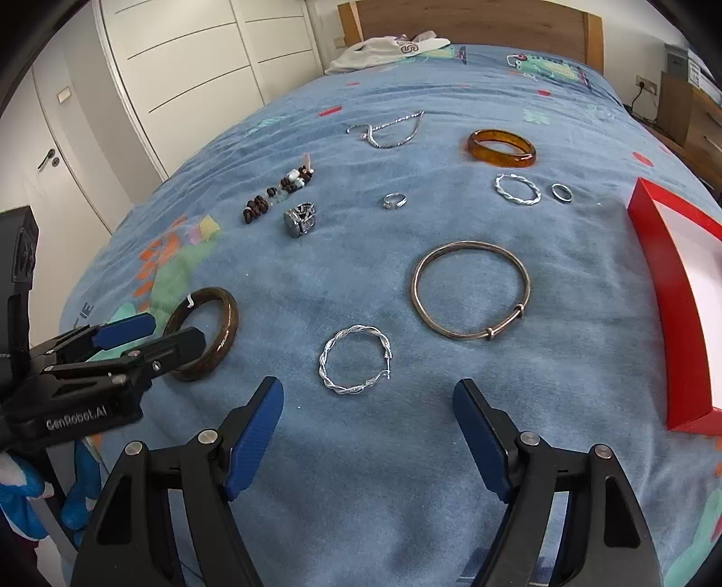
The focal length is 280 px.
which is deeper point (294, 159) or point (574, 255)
Point (294, 159) sits farther back.

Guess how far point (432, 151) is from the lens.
About 243 mm from the camera.

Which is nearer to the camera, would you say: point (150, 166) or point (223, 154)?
Point (223, 154) is closest.

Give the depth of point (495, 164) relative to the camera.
I'd estimate 218 mm.

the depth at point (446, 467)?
I'd say 101 mm.

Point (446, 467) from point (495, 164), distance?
Best guess: 250 mm.

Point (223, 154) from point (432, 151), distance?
It comes to 394 mm.

